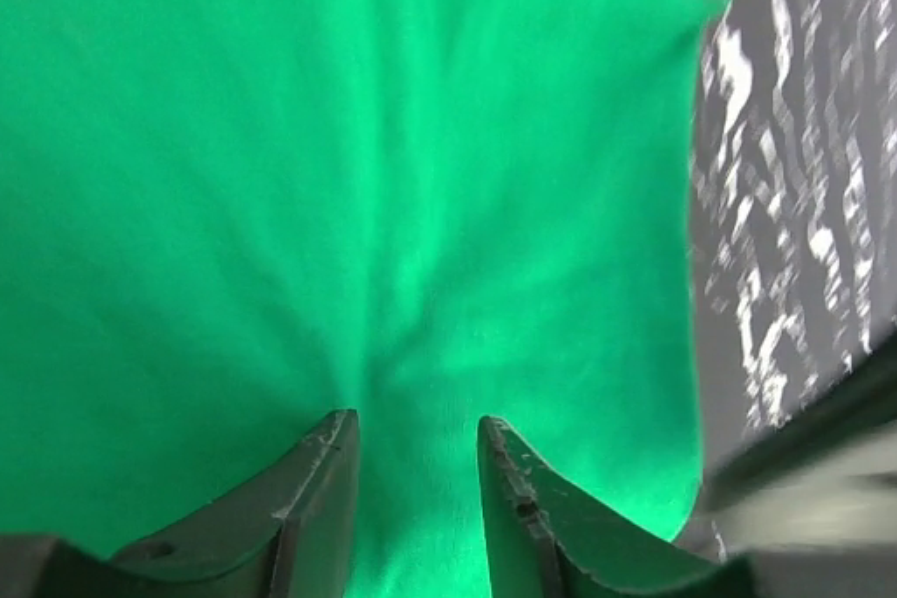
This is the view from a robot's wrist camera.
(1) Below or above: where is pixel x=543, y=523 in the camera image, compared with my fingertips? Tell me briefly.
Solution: In the camera image, pixel x=543, y=523 is below the fingertips.
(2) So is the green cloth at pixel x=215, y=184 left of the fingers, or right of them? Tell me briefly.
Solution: The answer is left.
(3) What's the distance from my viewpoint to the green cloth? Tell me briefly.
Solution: Approximately 14.0 cm.
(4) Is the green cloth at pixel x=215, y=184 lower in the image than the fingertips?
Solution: No.
